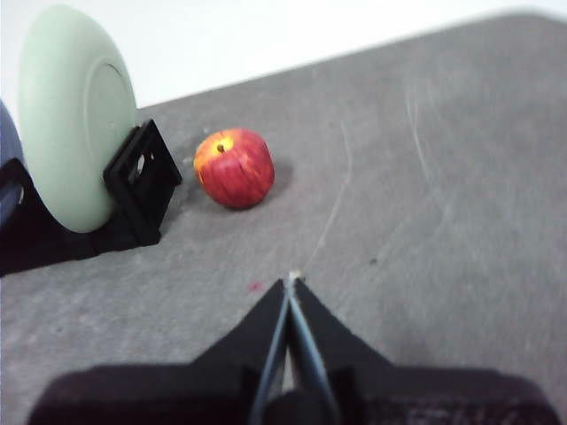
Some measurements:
Relative to the gripper's current aim, how far over and up or down is the green plate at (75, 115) (millimetres)? Answer: Left by 161 millimeters / up by 30 millimeters
How far from the tips of my gripper is the apple (millimetres)? Answer: 226 millimeters
How much approach distance remains between the fingertips and the green plate (millimetres)? Answer: 193 millimeters
